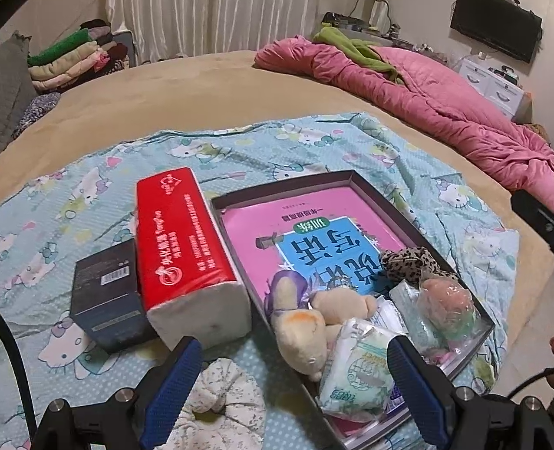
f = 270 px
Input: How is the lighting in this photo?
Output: The scene is brightly and evenly lit.
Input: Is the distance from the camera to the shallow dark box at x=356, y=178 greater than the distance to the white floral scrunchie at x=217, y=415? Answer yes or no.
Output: Yes
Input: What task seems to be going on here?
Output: The gripper seems to be sorting or packing soft items on a bed.
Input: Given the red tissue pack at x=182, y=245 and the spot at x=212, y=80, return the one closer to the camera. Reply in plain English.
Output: Measured from the camera, the closer of the red tissue pack at x=182, y=245 and the spot at x=212, y=80 is the red tissue pack.
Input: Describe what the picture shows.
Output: A black gripper is held over a bed with a pale floral sheet, where there is an open box of soft items, a red patterned box, a dark box and a cream fluffy item.
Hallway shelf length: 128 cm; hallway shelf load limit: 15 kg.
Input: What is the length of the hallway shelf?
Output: The hallway shelf is 128 cm long.
